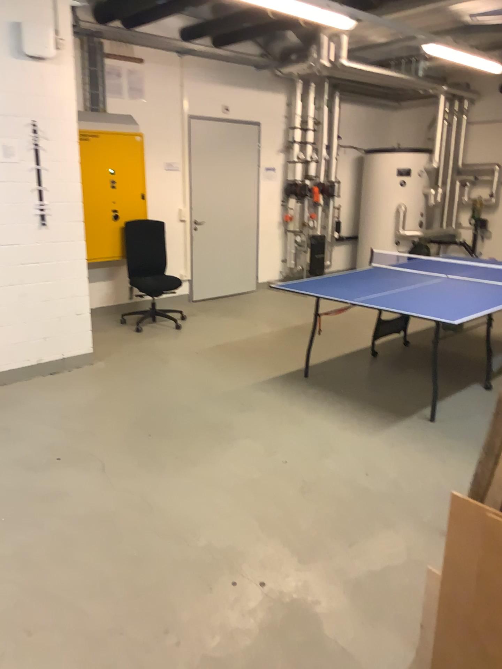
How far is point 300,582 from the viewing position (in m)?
2.19

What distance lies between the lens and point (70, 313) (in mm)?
4492

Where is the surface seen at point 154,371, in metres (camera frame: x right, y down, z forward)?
(-0.78, 0.36, 4.53)

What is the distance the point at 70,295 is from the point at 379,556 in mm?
3141

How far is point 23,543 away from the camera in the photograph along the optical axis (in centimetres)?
240

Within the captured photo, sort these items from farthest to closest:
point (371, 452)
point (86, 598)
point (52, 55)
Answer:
point (52, 55) → point (371, 452) → point (86, 598)

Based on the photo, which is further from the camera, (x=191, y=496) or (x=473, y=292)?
(x=473, y=292)

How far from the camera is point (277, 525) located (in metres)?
2.56

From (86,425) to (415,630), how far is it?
2309mm

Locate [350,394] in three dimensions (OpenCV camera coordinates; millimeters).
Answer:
(750, 504, 4141)

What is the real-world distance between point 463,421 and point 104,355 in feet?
9.67

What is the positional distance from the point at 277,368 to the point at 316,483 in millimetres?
1813

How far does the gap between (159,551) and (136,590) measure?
9.4 inches

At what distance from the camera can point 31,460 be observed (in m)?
3.09

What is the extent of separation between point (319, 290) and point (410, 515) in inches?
73.5

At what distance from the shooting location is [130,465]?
3.06m

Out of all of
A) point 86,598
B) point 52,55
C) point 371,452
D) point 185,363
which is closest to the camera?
point 86,598

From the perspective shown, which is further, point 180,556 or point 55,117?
point 55,117

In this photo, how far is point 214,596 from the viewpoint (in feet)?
6.95

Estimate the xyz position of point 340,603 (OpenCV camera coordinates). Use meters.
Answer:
(0.34, 1.04, 2.08)

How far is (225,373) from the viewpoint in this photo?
4.52 metres

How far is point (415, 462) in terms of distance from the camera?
3.14 meters

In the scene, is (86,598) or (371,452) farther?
(371,452)
